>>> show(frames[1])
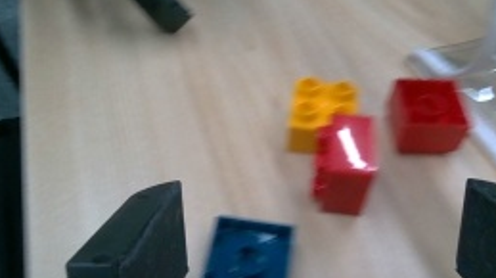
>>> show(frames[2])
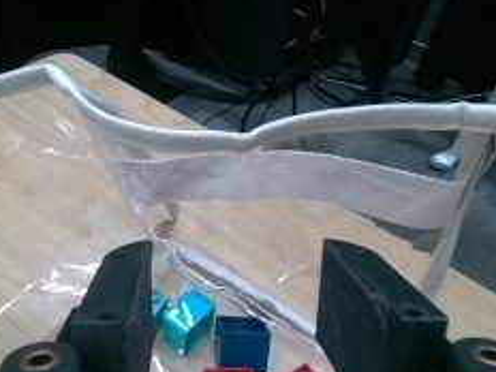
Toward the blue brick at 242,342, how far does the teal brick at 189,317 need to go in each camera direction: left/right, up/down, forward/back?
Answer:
Right by 34 mm, down by 15 mm, back by 10 mm.
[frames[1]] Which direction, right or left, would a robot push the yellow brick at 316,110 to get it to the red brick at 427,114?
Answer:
Right.
